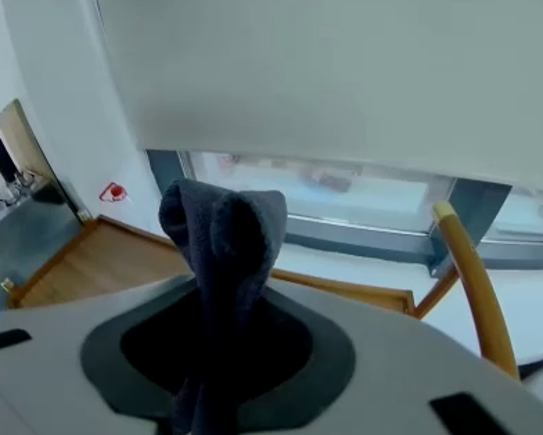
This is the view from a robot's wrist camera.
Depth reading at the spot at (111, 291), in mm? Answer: 293
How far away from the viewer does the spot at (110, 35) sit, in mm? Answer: 269
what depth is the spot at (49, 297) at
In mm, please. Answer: 253
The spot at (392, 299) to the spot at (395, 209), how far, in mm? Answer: 496
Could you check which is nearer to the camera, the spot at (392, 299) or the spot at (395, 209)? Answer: spot at (392, 299)
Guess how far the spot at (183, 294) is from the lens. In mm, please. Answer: 82
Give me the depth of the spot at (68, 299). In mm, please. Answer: 262
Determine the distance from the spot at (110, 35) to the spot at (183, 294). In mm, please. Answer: 582
